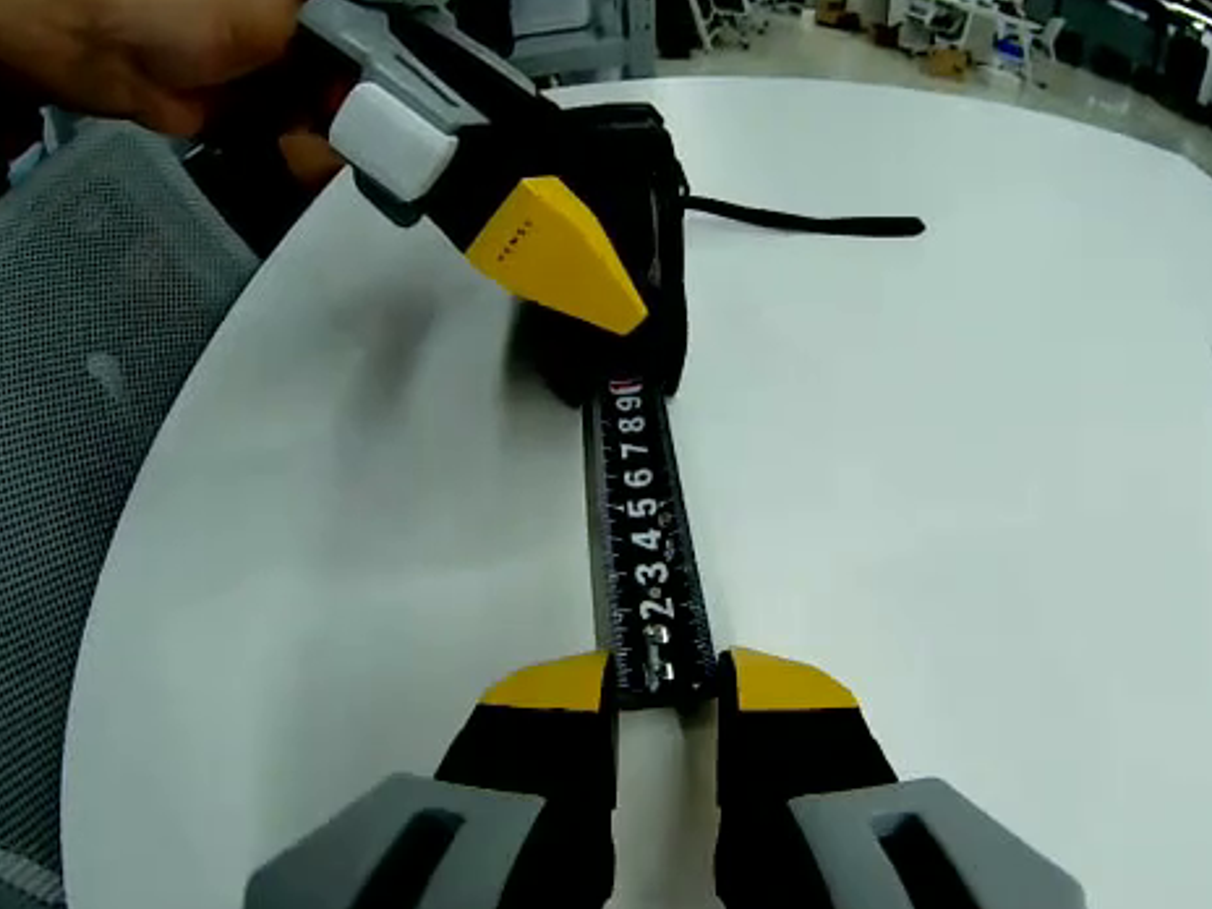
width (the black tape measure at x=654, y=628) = 2.4cm.
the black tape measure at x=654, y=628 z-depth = 11.5cm.
